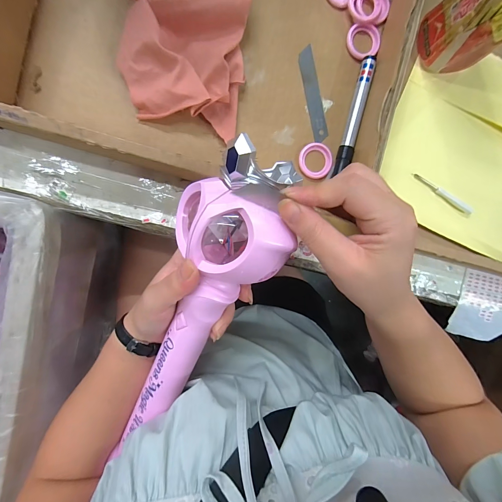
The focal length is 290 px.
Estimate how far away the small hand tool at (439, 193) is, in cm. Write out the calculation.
Opposite edges: (413, 174), (471, 214)
Real size across the line of sight ≈ 8.4 cm
Apparent size = √((471 − 413)² + (214 − 174)²) = 70 px
Distance from the camera = focal length × real size ÷ apparent size = 290 × 8.4 ÷ 70 = 34.8 cm
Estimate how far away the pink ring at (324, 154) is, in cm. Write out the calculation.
Opposite edges: (315, 142), (315, 180)
Real size across the line of sight ≈ 4.2 cm
Apparent size = 180 − 142 = 38 px
Distance from the camera = focal length × real size ÷ apparent size = 290 × 4.2 ÷ 38 = 32.1 cm
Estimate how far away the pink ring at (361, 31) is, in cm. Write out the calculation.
Opposite edges: (361, 24), (361, 61)
Real size across the line of sight ≈ 4.0 cm
Apparent size = 61 − 24 = 37 px
Distance from the camera = focal length × real size ÷ apparent size = 290 × 4.0 ÷ 37 = 31.4 cm
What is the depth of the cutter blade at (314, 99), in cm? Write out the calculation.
Opposite edges: (303, 48), (322, 142)
Real size across the line of sight ≈ 10.3 cm
Apparent size = √((322 − 303)² + (142 − 48)²) = 96 px
Distance from the camera = focal length × real size ÷ apparent size = 290 × 10.3 ÷ 96 = 31.1 cm
